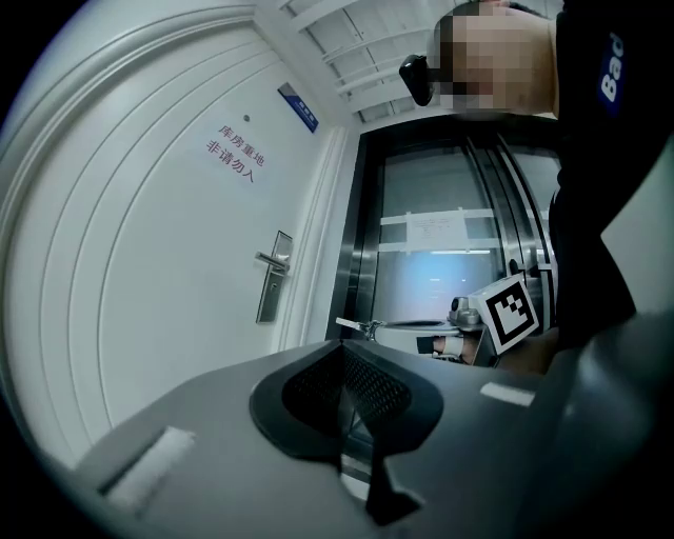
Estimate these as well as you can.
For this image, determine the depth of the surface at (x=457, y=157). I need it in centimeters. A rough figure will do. 83 cm
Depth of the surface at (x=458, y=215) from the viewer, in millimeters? 741 mm
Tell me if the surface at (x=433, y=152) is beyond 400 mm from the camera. Yes
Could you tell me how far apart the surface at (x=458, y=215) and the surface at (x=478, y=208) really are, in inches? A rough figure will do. 5 in
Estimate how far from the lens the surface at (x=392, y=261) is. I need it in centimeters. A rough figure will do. 86 cm
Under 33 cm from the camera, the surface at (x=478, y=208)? No
